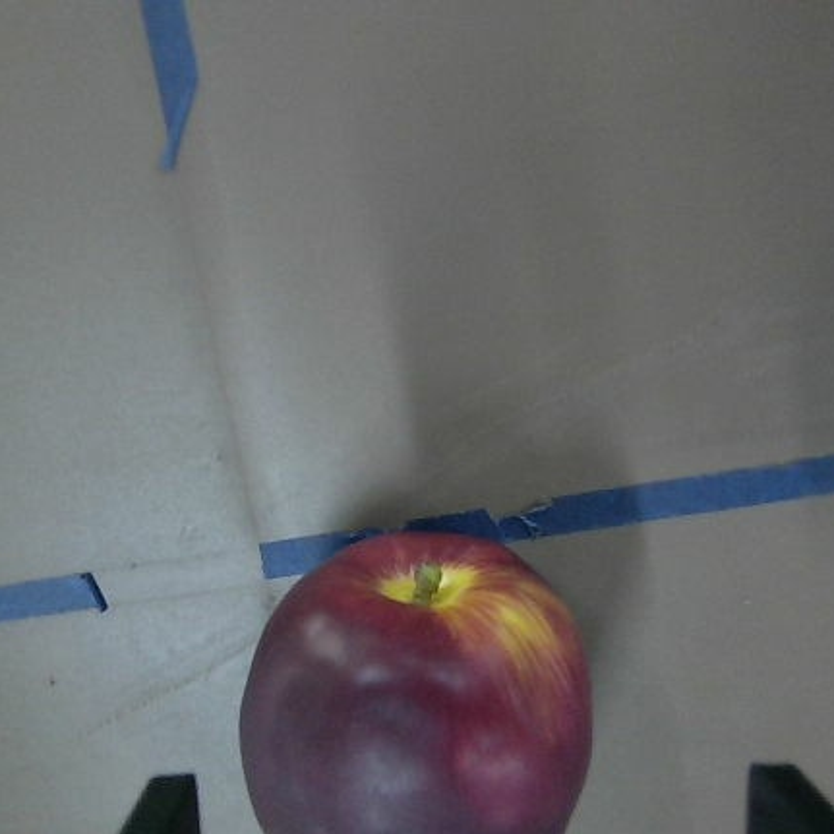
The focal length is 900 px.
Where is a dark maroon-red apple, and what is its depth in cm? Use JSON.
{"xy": [417, 701], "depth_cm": 17.1}
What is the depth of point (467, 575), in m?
0.194
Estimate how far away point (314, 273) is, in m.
0.215
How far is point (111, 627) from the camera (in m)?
0.241
